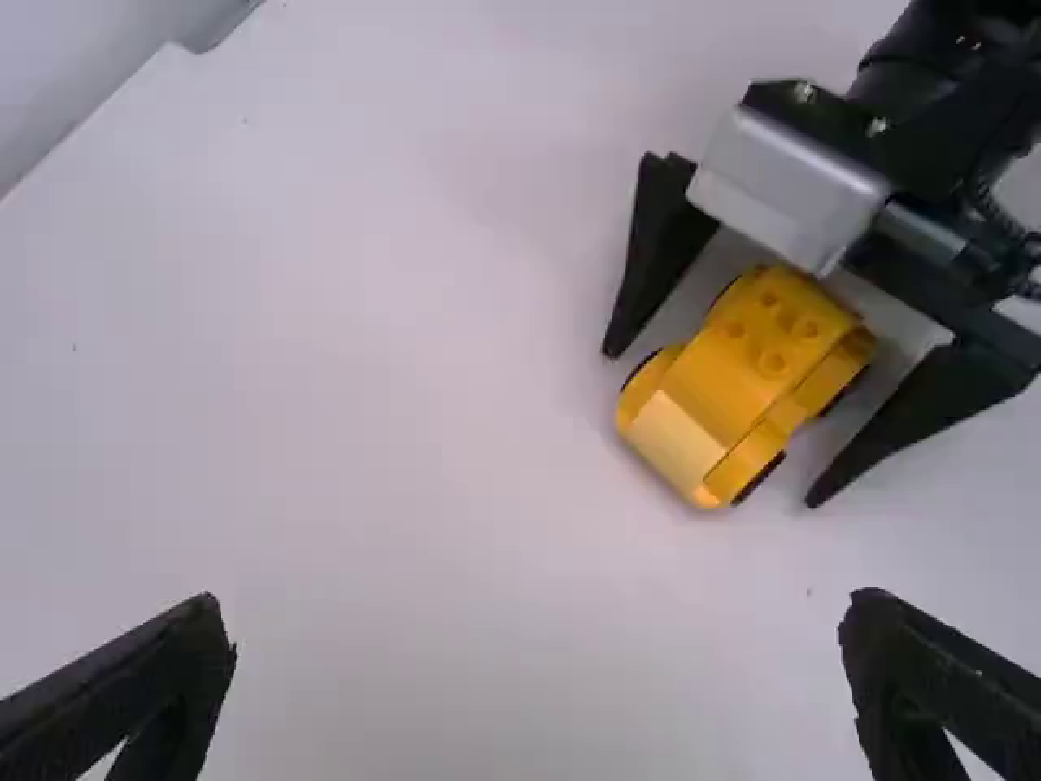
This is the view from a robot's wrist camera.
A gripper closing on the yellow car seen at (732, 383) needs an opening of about 0.047 m.
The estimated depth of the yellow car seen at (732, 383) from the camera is 0.208 m.
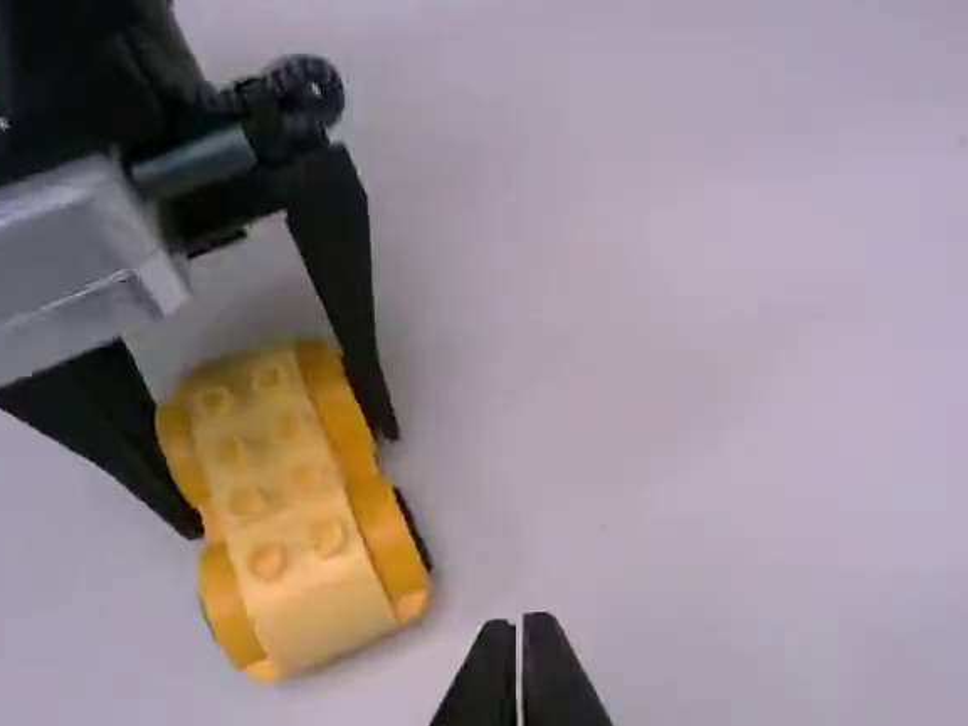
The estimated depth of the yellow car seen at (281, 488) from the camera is 0.173 m.
